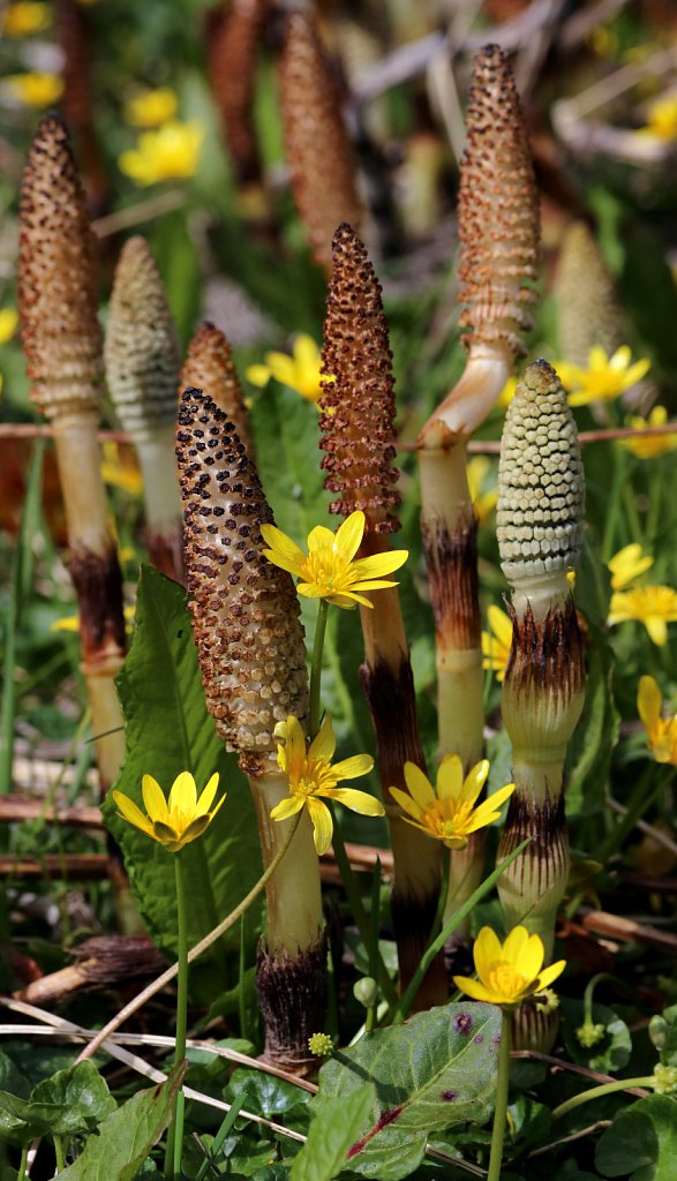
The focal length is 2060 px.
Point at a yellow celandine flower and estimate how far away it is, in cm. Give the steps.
Location: (333, 562)
Edge pixels: (264, 549), (396, 583)
Apparent size = sqrt((396 - 264)^2 + (583 - 549)^2) = 136 px
True size: about 2.8 cm
Distance = focal length * true size / apparent size = 2060 * 2.8 / 136 = 42.4 cm
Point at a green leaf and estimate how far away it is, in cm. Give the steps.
Location: (172, 752)
Edge pixels: (150, 569), (222, 986)
Apparent size = sqrt((222 - 150)^2 + (986 - 569)^2) = 423 px
True size: about 9.6 cm
Distance = focal length * true size / apparent size = 2060 * 9.6 / 423 = 46.8 cm
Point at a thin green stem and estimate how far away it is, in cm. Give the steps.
Location: (358, 908)
Edge pixels: (325, 799), (391, 1007)
Apparent size = sqrt((391 - 325)^2 + (1007 - 799)^2) = 218 px
True size: about 4.7 cm
Distance = focal length * true size / apparent size = 2060 * 4.7 / 218 = 44.4 cm
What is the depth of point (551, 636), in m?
0.44
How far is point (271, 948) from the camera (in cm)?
44.7
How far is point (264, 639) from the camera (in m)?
0.42
